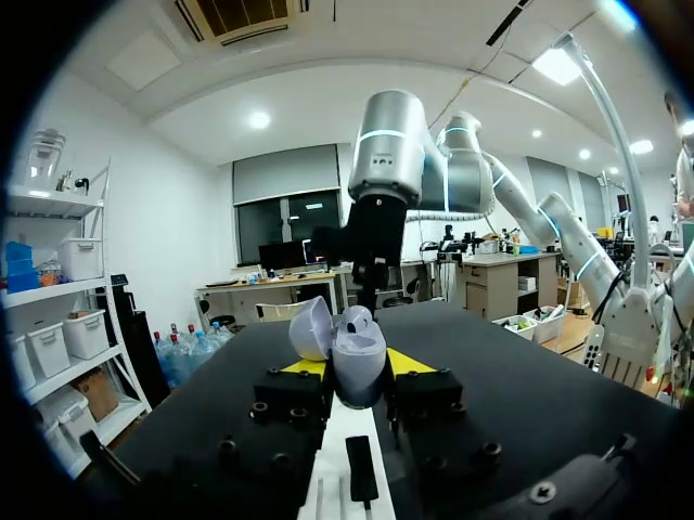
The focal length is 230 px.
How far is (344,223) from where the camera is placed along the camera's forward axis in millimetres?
2932

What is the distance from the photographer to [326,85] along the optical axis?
1555 mm

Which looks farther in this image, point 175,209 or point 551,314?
point 175,209

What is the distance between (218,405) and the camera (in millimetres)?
251

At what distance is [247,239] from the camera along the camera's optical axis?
290.6 cm

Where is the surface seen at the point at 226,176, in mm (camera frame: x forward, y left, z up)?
(2753, 1916, 1291)

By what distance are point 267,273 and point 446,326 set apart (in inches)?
90.09

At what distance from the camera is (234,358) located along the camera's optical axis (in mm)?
427

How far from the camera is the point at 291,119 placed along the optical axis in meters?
2.047

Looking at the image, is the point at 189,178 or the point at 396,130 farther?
the point at 189,178

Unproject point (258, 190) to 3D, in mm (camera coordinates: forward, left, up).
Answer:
(2834, 1368, 1030)

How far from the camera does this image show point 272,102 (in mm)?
1653

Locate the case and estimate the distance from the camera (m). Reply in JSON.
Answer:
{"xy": [354, 353], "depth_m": 0.095}

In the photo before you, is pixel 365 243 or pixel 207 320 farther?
pixel 207 320

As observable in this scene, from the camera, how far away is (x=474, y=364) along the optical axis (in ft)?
1.038

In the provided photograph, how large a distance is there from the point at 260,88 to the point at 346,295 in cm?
231.6

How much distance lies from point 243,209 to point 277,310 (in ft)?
6.917

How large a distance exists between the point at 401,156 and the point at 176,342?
1922 millimetres
